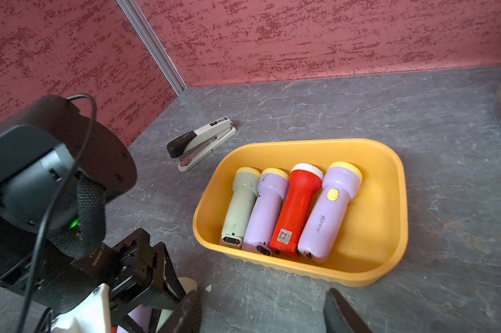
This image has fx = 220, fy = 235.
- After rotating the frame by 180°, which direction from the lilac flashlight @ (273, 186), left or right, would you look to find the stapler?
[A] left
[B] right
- B
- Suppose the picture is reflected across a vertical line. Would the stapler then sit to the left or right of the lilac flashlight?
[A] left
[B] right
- B
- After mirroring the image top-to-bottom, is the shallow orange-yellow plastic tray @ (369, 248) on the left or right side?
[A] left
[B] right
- B
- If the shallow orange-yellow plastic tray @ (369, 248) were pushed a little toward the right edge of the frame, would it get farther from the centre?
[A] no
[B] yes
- B
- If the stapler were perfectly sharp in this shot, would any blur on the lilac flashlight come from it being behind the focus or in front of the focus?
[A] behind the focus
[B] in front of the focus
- B
